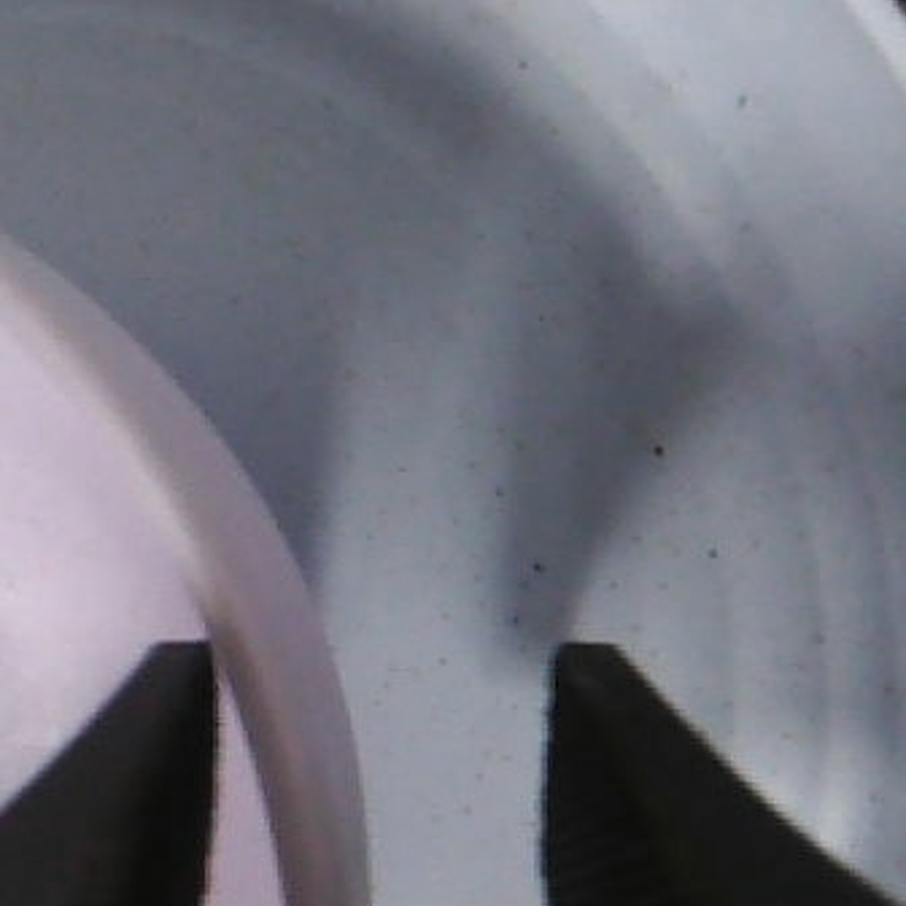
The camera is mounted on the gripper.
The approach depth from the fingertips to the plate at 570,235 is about 3cm.
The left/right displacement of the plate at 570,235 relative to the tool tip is 2cm right.
